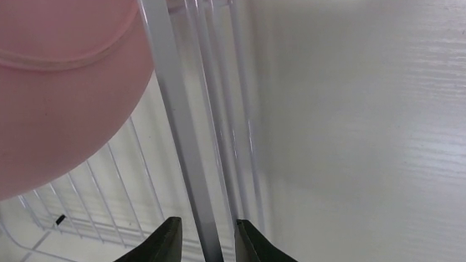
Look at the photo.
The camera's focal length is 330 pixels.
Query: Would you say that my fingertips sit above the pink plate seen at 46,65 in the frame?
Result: No.
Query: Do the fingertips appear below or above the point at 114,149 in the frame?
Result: Below.
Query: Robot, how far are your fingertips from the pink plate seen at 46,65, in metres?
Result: Around 0.093 m.
